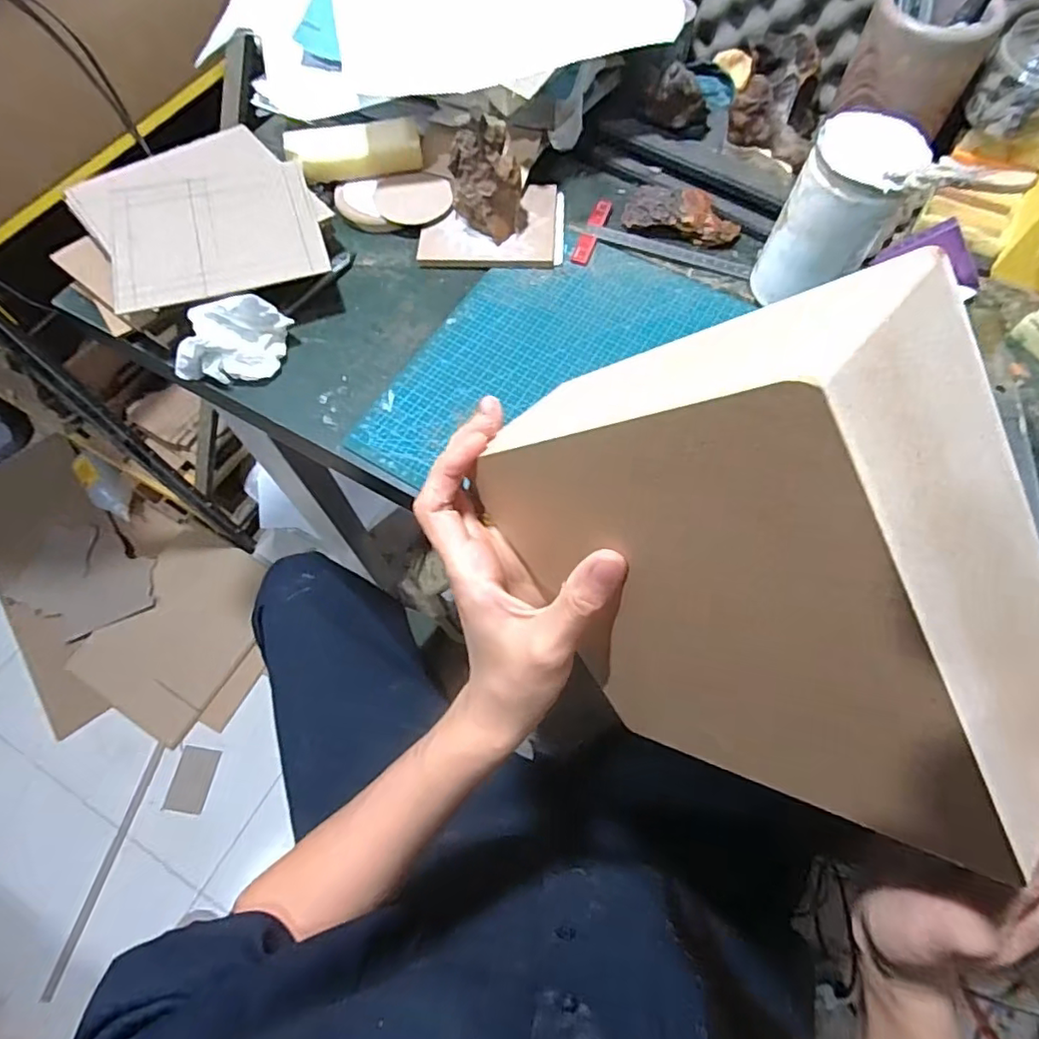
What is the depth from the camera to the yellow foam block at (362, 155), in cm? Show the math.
Edges: (285, 154), (421, 139)
Actual size across the line of sight ≈ 13.0 cm
Size in pixels = √((421 − 285)² + (154 − 139)²) = 137 px
Focal length ≈ 590 px
Distance from the camera = focal length × actual size / size in pixels = 590 × 13.0 / 137 = 56.0 cm
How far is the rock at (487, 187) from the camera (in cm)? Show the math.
Edges: (481, 115), (497, 244)
Actual size across the line of sight ≈ 11.1 cm
Size in pixels = √((497 − 481)² + (244 − 115)²) = 130 px
Distance from the camera = focal length × actual size / size in pixels = 590 × 11.1 / 130 = 50.4 cm
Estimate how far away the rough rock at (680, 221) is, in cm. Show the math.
Edges: (625, 204), (740, 228)
Actual size across the line of sight ≈ 10.8 cm
Size in pixels = √((740 − 625)² + (228 − 204)²) = 117 px
Distance from the camera = focal length × actual size / size in pixels = 590 × 10.8 / 117 = 54.5 cm
